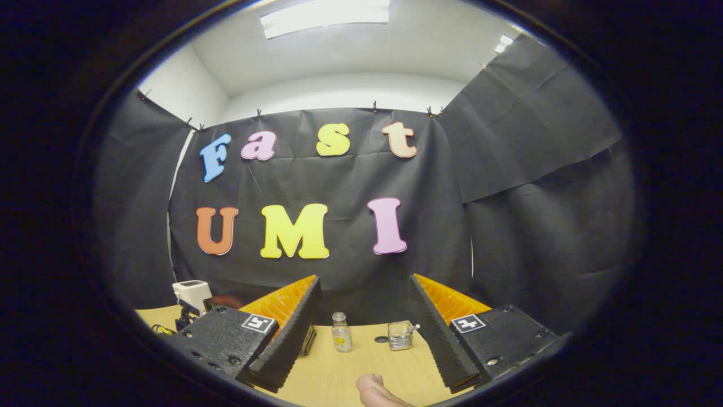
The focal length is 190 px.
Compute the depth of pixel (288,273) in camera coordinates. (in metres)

The depth is 0.82 m.

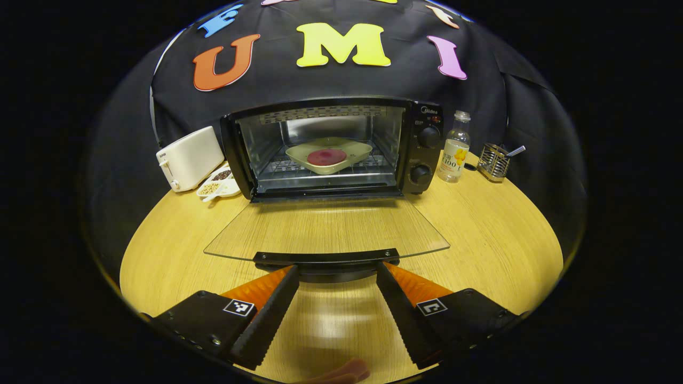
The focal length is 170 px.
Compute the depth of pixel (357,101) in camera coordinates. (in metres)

The depth is 0.20 m.

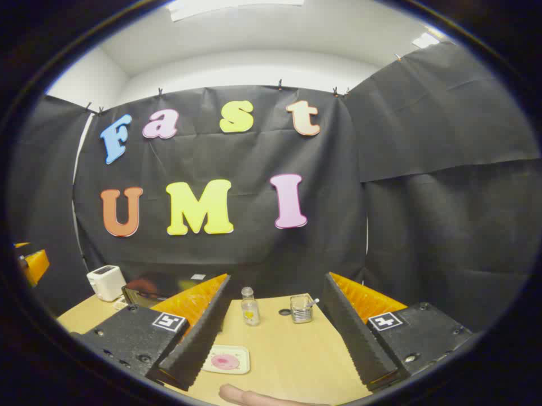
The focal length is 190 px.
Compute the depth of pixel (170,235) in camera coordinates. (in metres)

The depth is 0.86 m.

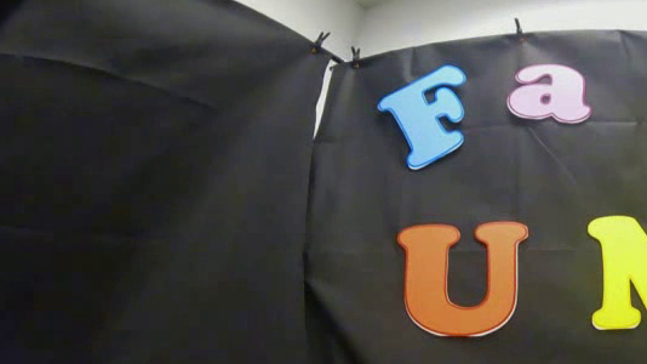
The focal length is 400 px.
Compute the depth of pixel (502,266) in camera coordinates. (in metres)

The depth is 0.82 m.

